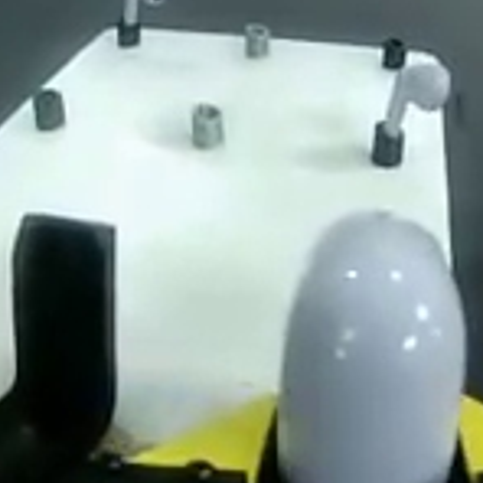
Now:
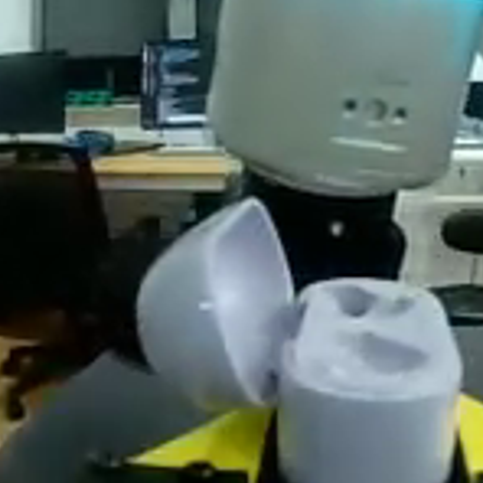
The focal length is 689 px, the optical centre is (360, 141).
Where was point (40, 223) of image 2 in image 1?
out of view
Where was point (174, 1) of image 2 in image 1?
out of view
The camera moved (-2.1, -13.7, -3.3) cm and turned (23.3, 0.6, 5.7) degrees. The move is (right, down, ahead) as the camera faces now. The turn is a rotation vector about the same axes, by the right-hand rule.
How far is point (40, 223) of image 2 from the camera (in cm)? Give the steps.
Match in image 1: out of view, so can't triangulate
Depth ≈ 179.9 cm
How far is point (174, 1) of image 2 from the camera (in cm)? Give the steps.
Match in image 1: out of view, so can't triangulate
Depth ≈ 309.3 cm
